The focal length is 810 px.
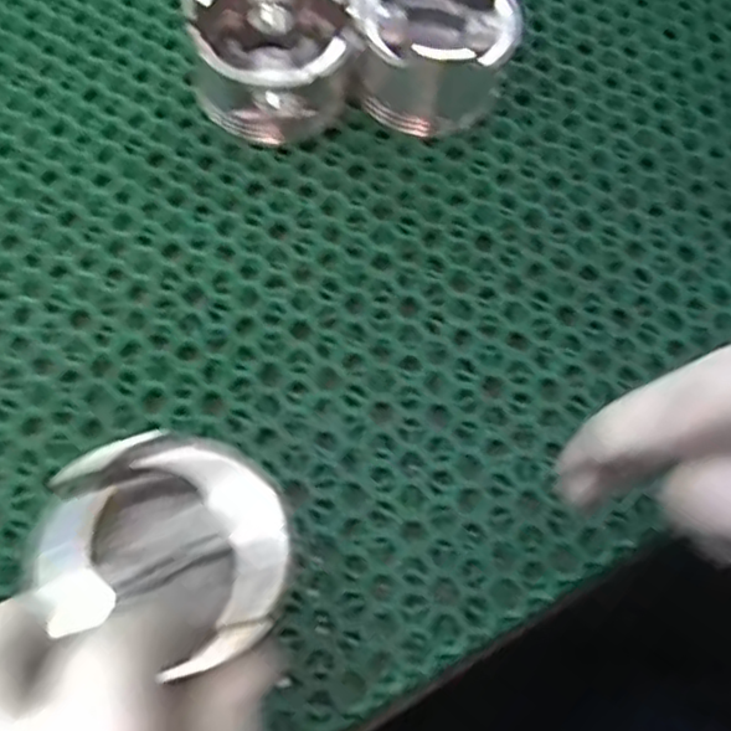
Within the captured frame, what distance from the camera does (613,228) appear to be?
333 mm

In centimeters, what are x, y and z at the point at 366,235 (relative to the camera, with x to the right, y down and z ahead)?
(0.0, -5.3, 32.2)

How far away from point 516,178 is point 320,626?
192 millimetres

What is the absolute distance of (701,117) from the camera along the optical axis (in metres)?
0.356

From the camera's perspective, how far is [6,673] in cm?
20.1

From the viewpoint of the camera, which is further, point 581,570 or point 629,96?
point 629,96

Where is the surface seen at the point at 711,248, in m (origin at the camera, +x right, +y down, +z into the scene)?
(0.141, -0.049, 0.335)

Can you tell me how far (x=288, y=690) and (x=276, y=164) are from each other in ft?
0.642

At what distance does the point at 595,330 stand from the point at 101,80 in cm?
22.9

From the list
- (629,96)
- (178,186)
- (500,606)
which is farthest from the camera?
(629,96)

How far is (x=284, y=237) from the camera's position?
318 millimetres

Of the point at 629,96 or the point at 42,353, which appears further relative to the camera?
the point at 629,96

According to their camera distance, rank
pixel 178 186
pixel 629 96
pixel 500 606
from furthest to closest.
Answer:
pixel 629 96 → pixel 178 186 → pixel 500 606

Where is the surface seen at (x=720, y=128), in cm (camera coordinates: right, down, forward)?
(15.5, -10.5, 35.5)

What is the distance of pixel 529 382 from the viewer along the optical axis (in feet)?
1.018

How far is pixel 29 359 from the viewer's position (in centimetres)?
29.2

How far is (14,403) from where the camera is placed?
0.941 ft

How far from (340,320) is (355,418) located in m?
0.039

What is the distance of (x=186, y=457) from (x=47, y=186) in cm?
14.1

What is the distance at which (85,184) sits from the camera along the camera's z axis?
31.6 centimetres

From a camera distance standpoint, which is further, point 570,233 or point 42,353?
point 570,233

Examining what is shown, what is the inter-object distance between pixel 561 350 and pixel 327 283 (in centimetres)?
9.4

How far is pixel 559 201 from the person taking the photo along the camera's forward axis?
336 millimetres
